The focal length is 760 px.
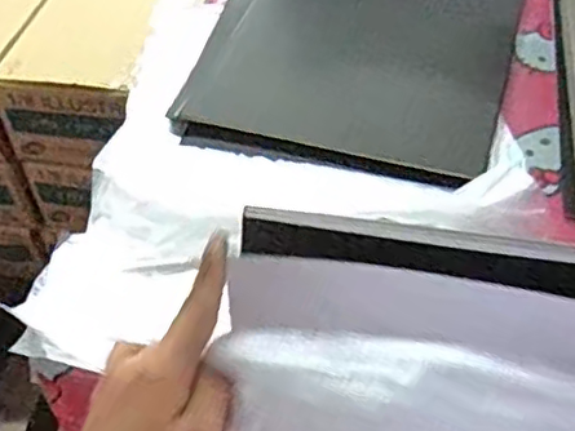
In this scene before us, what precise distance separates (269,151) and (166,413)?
12.65 inches

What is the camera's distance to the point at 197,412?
34.4 cm

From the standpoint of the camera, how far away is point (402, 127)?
0.647 m

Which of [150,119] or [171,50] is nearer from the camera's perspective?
[150,119]

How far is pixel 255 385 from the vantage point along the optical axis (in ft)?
1.180

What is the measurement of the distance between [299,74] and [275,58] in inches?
1.07

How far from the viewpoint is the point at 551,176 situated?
23.29 inches

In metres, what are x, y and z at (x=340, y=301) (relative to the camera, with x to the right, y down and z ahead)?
(0.026, 0.043, 0.374)

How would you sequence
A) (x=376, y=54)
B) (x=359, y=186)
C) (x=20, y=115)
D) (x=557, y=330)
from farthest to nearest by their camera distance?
(x=20, y=115), (x=376, y=54), (x=359, y=186), (x=557, y=330)

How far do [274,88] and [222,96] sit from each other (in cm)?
4.8

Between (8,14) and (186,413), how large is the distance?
923mm

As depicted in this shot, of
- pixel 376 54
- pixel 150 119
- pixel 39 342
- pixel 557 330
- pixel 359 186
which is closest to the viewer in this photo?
pixel 557 330

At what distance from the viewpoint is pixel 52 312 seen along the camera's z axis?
1.654 ft

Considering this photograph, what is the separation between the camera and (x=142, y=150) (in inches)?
23.52

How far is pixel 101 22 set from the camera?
44.20 inches

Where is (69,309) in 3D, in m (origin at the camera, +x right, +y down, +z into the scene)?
(-0.146, 0.063, 0.506)

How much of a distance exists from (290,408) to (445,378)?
0.075 meters

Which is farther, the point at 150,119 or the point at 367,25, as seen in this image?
the point at 367,25

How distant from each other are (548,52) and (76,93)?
61.7cm

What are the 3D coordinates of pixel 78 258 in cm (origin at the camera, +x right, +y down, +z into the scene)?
(-14.7, 3.1, 53.3)

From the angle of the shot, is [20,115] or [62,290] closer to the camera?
[62,290]

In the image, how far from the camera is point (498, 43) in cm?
71.2

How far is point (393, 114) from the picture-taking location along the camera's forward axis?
65.8 centimetres
